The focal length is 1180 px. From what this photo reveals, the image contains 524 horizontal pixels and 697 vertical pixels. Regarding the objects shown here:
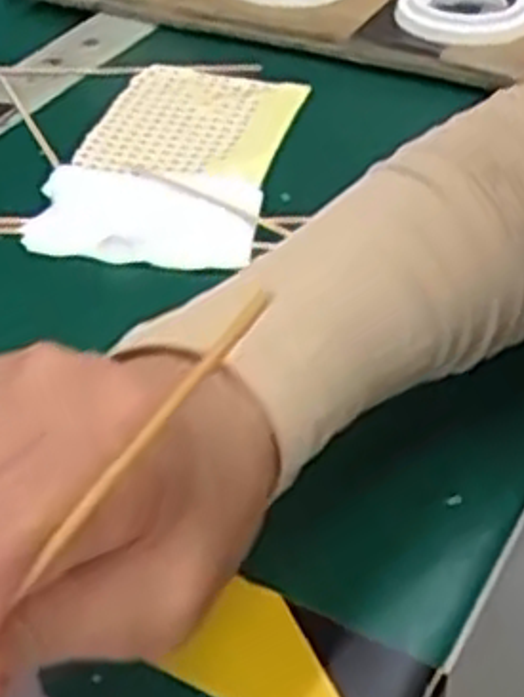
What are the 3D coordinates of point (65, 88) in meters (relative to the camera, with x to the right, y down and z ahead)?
(-0.102, -0.136, 0.608)

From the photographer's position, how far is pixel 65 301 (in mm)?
474

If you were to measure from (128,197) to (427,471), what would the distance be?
7.96 inches

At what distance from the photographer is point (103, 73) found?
2.034ft

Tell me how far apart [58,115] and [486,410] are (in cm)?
29.8

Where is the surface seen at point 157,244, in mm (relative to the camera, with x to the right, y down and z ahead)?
(-43, -43, 481)

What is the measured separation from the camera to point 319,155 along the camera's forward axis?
1.819 feet

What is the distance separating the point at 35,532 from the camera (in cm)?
19.6

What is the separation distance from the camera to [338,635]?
0.343 metres

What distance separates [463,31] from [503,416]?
290 mm

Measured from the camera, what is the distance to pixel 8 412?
21.5cm

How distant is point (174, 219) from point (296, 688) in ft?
0.751

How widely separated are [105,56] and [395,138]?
0.177m

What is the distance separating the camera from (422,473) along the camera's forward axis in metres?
0.378

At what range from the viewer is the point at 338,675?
33.3cm

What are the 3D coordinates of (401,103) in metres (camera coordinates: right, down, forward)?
(0.068, -0.121, 0.582)

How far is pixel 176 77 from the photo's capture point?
0.613m
